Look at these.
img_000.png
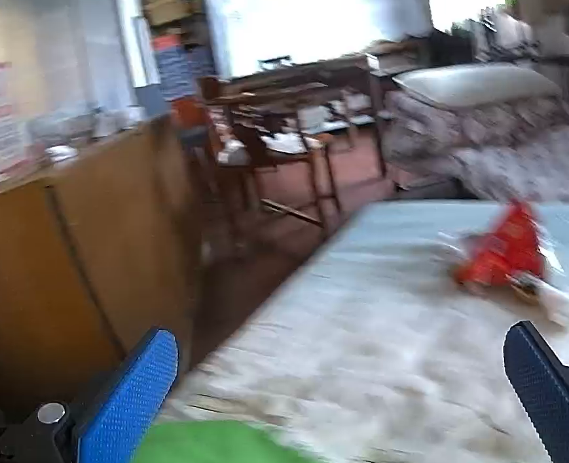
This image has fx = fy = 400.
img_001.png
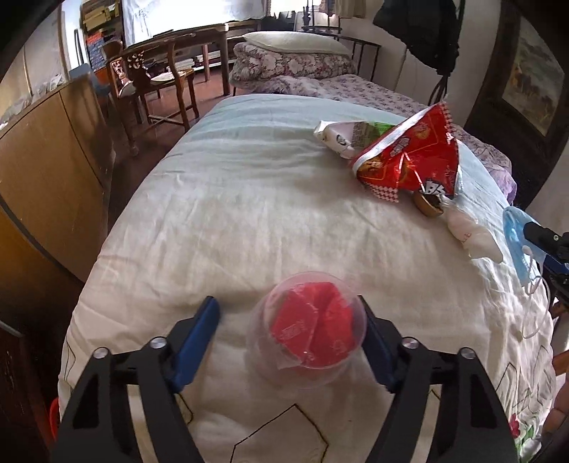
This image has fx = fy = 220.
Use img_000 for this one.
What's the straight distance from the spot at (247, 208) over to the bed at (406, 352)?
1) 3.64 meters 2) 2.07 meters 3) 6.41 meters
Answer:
2) 2.07 meters
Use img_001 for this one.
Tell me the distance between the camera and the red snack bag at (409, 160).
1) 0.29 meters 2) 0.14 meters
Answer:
2) 0.14 meters
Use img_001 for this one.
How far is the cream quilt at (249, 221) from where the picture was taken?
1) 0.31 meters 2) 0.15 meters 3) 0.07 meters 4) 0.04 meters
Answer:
2) 0.15 meters
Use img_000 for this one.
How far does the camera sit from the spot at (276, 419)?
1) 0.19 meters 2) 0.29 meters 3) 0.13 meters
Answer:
2) 0.29 meters
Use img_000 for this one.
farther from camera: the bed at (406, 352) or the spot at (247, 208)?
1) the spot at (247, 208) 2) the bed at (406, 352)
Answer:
1) the spot at (247, 208)
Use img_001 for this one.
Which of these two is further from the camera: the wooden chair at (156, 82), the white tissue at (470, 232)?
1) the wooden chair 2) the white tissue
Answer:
1) the wooden chair
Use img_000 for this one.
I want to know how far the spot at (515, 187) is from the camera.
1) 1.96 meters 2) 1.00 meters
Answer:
2) 1.00 meters
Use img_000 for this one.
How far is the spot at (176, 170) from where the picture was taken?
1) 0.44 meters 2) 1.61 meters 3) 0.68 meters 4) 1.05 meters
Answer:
2) 1.61 meters
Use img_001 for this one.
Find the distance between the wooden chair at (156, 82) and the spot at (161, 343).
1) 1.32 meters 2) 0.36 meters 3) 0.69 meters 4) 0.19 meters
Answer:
1) 1.32 meters
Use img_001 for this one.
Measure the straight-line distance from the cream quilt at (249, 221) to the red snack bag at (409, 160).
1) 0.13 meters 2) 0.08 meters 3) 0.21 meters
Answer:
1) 0.13 meters
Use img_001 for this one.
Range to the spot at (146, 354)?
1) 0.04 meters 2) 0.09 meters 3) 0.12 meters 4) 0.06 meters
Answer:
4) 0.06 meters
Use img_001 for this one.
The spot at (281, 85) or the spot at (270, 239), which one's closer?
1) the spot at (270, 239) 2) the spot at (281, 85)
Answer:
1) the spot at (270, 239)
